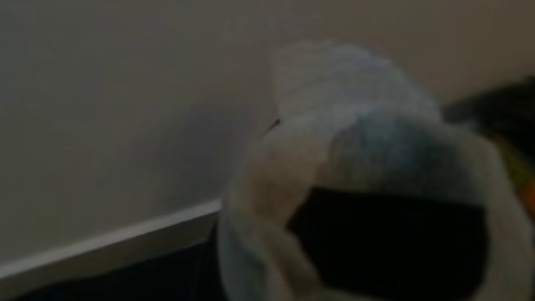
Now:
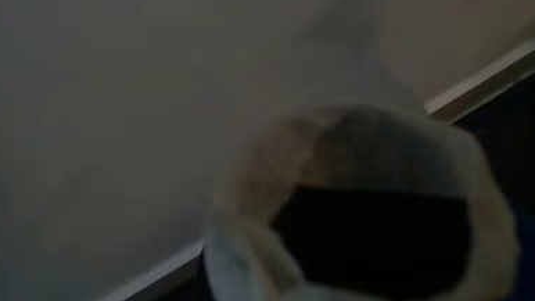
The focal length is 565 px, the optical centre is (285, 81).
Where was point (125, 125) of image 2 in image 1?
[26, 100]
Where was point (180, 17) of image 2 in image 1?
[83, 22]
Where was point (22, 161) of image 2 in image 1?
out of view
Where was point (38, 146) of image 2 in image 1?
out of view
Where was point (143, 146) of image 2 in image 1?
[39, 124]
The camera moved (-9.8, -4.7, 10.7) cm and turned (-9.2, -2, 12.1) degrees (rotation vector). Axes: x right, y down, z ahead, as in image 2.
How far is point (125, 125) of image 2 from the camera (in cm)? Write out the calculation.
In image 1: (26, 100)
Lens distortion: small
With the camera's turn undone = (26, 100) rotated by (9.2, 2, -12.1) degrees = (49, 61)
Shift in x = 49 - 125 = -76 px
Pixels from centre = 49 - 285 = -236 px
Depth = (focal length * move right - pixels from centre * move ahead) / shift = (565 * (-9.8) - (-236) * 10.7) / (-76) = (-5537 - (-2525.2)) / (-76) = -3011.8 / (-76) = 39.6 cm
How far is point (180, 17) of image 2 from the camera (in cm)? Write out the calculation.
In image 1: (83, 22)
Lens distortion: small
With the camera's turn undone = (83, 22) rotated by (9.2, 2, -12.1) degrees = (83, -27)
Shift in x = 83 - 180 = -97 px
Pixels from centre = 83 - 285 = -202 px
Depth = (focal length * move right - pixels from centre * move ahead) / shift = (565 * (-9.8) - (-202) * 10.7) / (-97) = (-5537 - (-2161.4)) / (-97) = -3375.6 / (-97) = 34.8 cm
